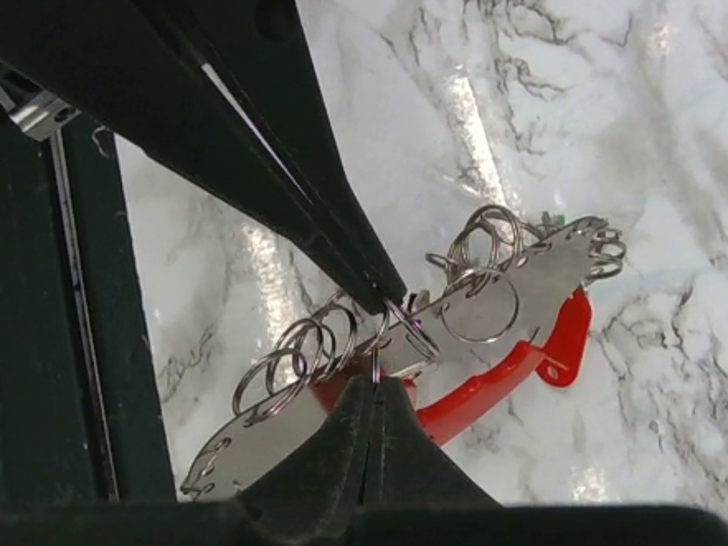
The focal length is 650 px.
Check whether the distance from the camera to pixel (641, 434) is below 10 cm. no
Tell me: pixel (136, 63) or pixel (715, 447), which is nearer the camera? pixel (136, 63)
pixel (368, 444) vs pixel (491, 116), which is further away pixel (491, 116)
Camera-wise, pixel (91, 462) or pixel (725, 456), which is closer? pixel (725, 456)
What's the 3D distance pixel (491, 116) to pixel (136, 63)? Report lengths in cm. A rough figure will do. 22 cm
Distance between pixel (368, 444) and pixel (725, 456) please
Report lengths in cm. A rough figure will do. 22 cm
